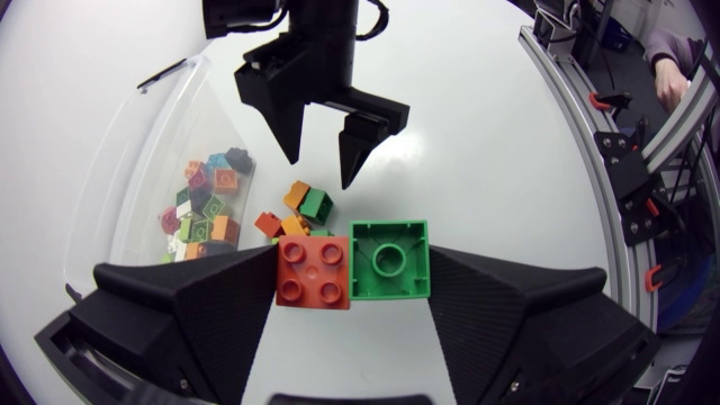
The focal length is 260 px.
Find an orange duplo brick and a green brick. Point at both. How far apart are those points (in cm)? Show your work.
Orange duplo brick: at (313, 270), depth ≈ 9.7 cm
Green brick: at (388, 257), depth ≈ 9.6 cm
Difference across the image ≈ 3.0 cm
Depth difference = 9.7 - 9.6 = 0.1 cm
Distance = √(difference across the image² + depth difference²) = √(3.0² + 0.1²) = 3.0 cm
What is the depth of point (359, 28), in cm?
47.3
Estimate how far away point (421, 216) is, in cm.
27.2
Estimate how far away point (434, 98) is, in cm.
34.3
